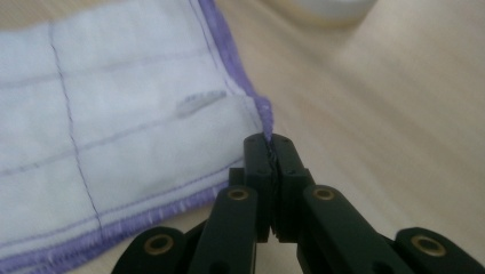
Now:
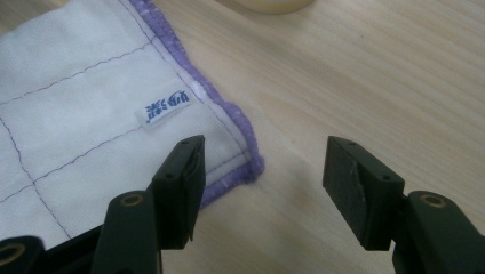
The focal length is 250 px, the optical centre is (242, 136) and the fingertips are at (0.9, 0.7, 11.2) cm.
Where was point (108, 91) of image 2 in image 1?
[159, 82]
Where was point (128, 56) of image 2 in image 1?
[185, 55]
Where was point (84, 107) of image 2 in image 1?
[135, 92]
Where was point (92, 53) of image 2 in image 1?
[154, 46]
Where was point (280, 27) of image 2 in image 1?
[326, 43]
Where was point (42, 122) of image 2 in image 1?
[97, 98]
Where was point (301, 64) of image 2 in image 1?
[340, 78]
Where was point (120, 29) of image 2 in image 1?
[185, 29]
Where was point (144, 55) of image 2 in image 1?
[199, 56]
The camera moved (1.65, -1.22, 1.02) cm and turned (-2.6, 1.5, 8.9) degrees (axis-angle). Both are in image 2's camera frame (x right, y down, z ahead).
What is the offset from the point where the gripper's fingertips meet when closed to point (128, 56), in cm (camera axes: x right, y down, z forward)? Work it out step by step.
In image 1: (185, 55)
Lens distortion: small
Without the rotation = (185, 55) rotated by (2.6, -1.5, -8.9) degrees = (164, 52)
Disparity in x = 164 − 128 = 36 px
Pixels from centre = 164 − 242 = -78 px
Depth = (focal length × move right − pixels from centre × move ahead) ÷ disparity = (250 × 1.65 − (-78) × 1.02) ÷ 36 = (412.5 − (-79.56)) ÷ 36 = 492.06 ÷ 36 = 13.7 cm
Right of the camera = (x − centre x) × depth ÷ focal length = (128 − 242) × 13.7 ÷ 250 = -6.2 cm
Down from the camera = (y − centre y) × depth ÷ focal length = (56 − 136) × 13.7 ÷ 250 = -4.4 cm
From the fingertips = (right, down, depth) − fingertips = (-6.2, -4.4, 13.7) − (0.9, 0.7, 11.2) = (-7.1, -5.1, 2.5) cm
Is that point where the fingertips would close? no
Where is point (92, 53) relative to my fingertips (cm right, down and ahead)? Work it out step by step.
In image 1: (154, 46)
Lens distortion: small
Without the rotation = (154, 46) rotated by (2.6, -1.5, -8.9) degrees = (131, 48)
Disparity in x = 131 − 92 = 39 px
Pixels from centre = 131 − 242 = -111 px
Depth = (focal length × move right − pixels from centre × move ahead) ÷ disparity = (250 × 1.65 − (-111) × 1.02) ÷ 39 = (412.5 − (-113.22)) ÷ 39 = 525.72 ÷ 39 = 13.5 cm
Right of the camera ≈ -8.2 cm
Down from the camera ≈ -4.6 cm
From the fingertips = (right, down, depth) − fingertips = (-8.2, -4.6, 13.5) − (0.9, 0.7, 11.2) = (-9.1, -5.3, 2.3) cm
Is that point where the fingertips would close? no
